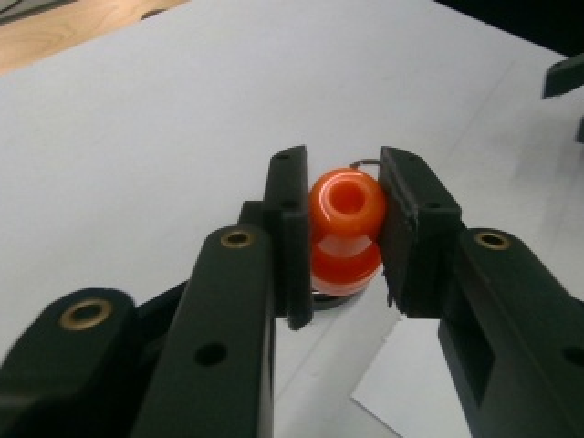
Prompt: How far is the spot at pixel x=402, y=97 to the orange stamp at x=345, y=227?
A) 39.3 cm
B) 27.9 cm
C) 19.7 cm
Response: B)

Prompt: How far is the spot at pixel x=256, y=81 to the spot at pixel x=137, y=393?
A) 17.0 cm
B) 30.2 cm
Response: B)

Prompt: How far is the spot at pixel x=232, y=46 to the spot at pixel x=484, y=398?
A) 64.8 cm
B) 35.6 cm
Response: B)

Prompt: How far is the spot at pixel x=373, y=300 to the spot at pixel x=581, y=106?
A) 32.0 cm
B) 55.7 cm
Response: A)

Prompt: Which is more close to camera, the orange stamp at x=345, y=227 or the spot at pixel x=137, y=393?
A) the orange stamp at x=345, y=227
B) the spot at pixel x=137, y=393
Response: B)

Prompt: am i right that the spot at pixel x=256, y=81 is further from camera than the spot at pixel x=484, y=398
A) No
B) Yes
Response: B)

